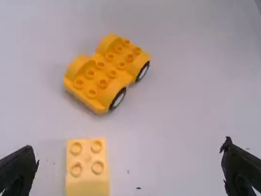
In the wrist camera view, aligning the jaws with the four-stud yellow brick at pixel 87,169 takes a move of 1 inch left and 2 inches down.
